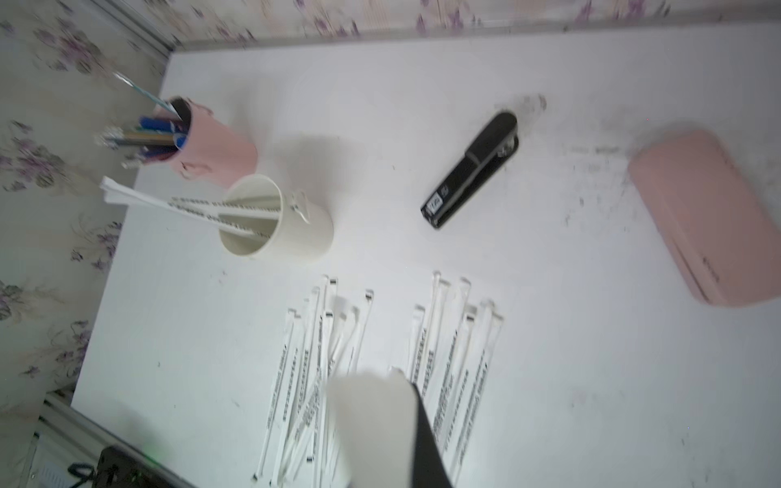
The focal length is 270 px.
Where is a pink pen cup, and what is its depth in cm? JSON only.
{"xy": [218, 156], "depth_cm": 41.7}
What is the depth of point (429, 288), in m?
0.36
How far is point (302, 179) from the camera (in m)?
0.45
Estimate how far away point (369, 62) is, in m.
0.44
